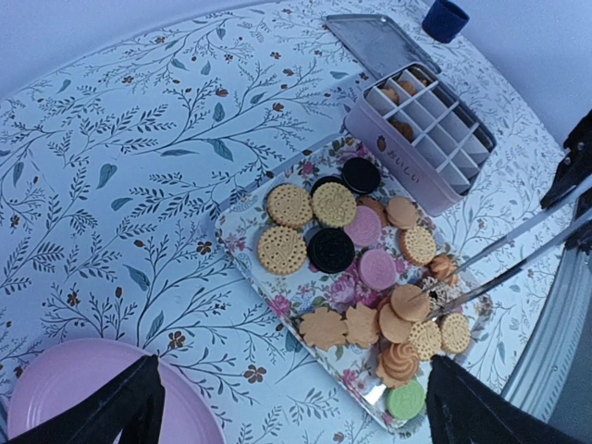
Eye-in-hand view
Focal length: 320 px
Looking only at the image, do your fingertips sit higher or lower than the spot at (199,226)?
lower
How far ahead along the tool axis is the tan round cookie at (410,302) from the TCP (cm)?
about 16.9 centimetres
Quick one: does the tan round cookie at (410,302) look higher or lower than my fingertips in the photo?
higher
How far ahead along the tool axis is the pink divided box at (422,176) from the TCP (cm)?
about 26.8 centimetres
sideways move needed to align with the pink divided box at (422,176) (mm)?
right by 147 millimetres
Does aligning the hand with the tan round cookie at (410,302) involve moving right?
yes
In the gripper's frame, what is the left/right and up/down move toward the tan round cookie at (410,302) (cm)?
right by 11.7 centimetres / down by 11.8 centimetres
